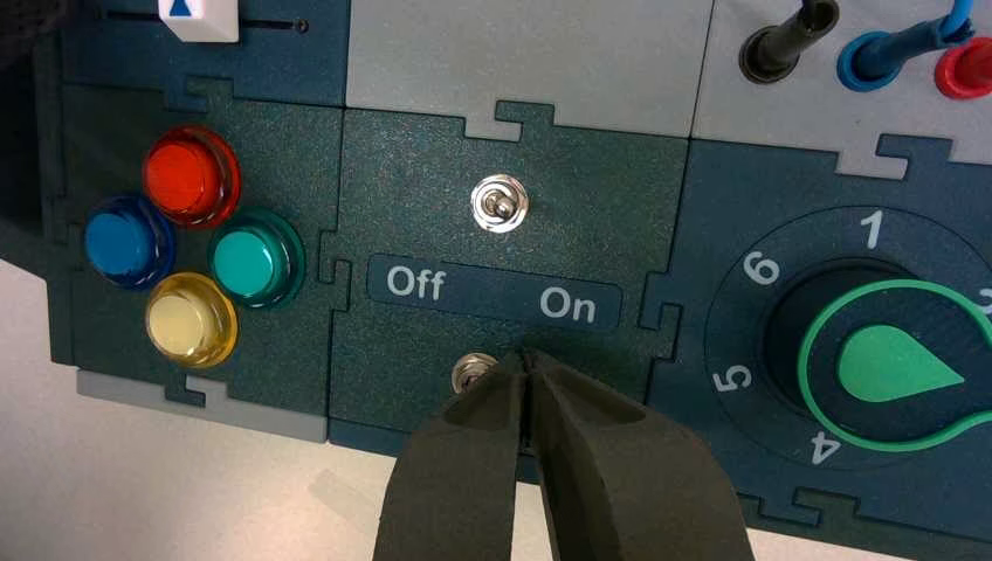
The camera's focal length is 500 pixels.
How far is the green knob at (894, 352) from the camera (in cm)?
11.8
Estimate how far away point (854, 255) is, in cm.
13.1
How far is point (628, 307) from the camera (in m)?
0.143
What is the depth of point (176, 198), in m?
0.152
